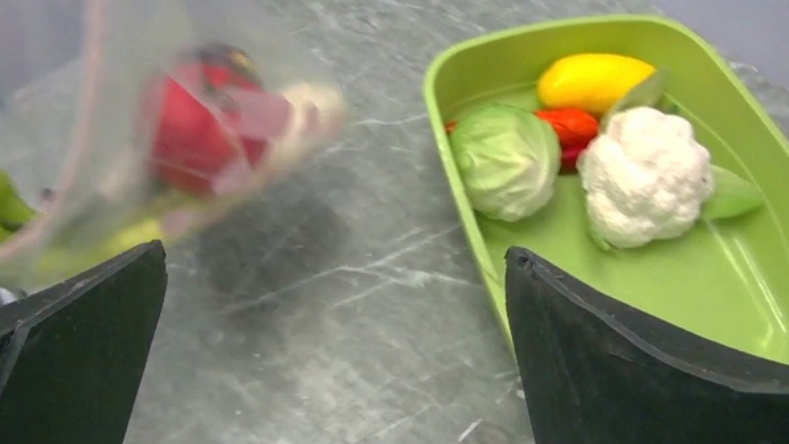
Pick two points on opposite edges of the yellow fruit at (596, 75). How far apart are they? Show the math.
True size ≈ 6.0 cm
Endpoints: (590, 113), (600, 53)
Size in the image = sqrt((600 - 590)^2 + (113 - 53)^2) = 61 px
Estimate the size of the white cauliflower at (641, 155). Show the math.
True size ≈ 11.1 cm
Endpoints: (630, 109), (662, 239)
Size in the image = sqrt((662 - 630)^2 + (239 - 109)^2) = 134 px
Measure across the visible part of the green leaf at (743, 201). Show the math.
True size ≈ 3.8 cm
Endpoints: (714, 194), (760, 206)
Size in the image = sqrt((760 - 714)^2 + (206 - 194)^2) = 48 px
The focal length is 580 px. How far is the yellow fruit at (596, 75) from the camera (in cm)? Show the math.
Depth = focal length * true size / size in the image = 580 * 6.0 / 61 = 57.0 cm
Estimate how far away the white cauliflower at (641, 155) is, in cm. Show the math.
Depth = focal length * true size / size in the image = 580 * 11.1 / 134 = 48.0 cm
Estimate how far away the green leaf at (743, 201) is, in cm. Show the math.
Depth = focal length * true size / size in the image = 580 * 3.8 / 48 = 45.9 cm
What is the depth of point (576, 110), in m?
0.534
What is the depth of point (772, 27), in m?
0.583
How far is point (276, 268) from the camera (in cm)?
49.6
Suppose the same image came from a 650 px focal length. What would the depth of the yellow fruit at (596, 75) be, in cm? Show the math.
Depth = focal length * true size / size in the image = 650 * 6.0 / 61 = 63.9 cm
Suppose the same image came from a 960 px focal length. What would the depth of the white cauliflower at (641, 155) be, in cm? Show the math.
Depth = focal length * true size / size in the image = 960 * 11.1 / 134 = 79.5 cm
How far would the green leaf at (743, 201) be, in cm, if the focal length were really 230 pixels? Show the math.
Depth = focal length * true size / size in the image = 230 * 3.8 / 48 = 18.2 cm
